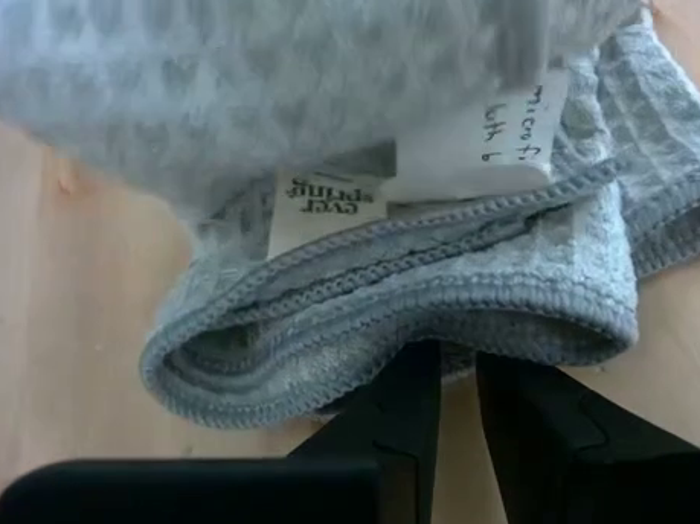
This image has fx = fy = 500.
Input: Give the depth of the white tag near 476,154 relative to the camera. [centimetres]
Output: 8 centimetres
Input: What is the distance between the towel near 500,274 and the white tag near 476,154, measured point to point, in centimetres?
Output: 2 centimetres
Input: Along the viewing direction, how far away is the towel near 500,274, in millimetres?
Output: 78 millimetres
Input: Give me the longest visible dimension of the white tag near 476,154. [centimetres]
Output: 3 centimetres
